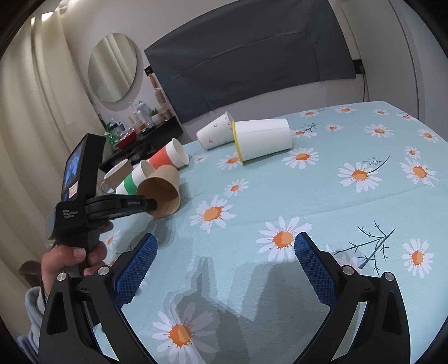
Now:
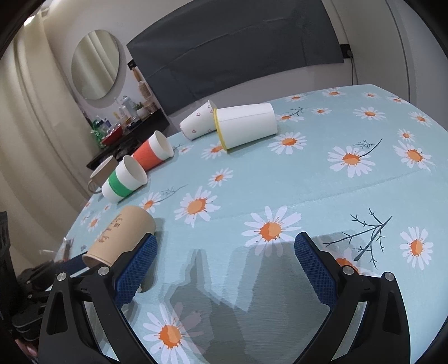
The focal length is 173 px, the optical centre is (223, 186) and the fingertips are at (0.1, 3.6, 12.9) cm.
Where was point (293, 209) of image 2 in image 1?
[304, 220]
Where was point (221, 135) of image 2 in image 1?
[239, 148]
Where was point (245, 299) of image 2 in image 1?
[253, 300]
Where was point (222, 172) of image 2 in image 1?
[238, 183]
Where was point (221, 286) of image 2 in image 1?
[231, 288]
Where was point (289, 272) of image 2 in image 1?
[297, 276]
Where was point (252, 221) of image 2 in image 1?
[266, 229]
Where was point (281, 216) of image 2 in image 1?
[293, 226]
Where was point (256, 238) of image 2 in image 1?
[269, 245]
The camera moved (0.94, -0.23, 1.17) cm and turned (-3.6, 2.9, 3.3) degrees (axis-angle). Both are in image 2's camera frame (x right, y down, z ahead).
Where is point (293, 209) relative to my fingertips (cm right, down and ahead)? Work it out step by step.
Same point in image 1: (304, 220)
Lens distortion: small
With the camera's turn undone = (304, 220) rotated by (3.6, -2.9, -3.3) degrees = (294, 204)
Parallax in y = 204 - 209 = -5 px, too small to triangulate
Depth by eye ≈ 15.6 cm
Right of the camera ≈ 6.7 cm
Down from the camera ≈ 2.3 cm
From the fingertips = (right, down, depth) - fingertips = (6.7, 2.3, 15.6) - (0.1, 3.6, 12.9) = (6.6, -1.3, 2.7) cm
Between the fingers? no
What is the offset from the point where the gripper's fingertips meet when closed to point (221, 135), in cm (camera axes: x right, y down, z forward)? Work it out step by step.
Same point in image 1: (239, 148)
Lens distortion: small
With the camera's turn undone = (239, 148) rotated by (3.6, -2.9, -3.3) degrees = (228, 136)
Parallax in x = 228 - 221 = 7 px, too small to triangulate
Depth by eye ≈ 25.5 cm
Right of the camera ≈ -0.3 cm
Down from the camera ≈ -7.7 cm
From the fingertips = (right, down, depth) - fingertips = (-0.3, -7.7, 25.5) - (0.1, 3.6, 12.9) = (-0.4, -11.3, 12.6) cm
Between the fingers? no
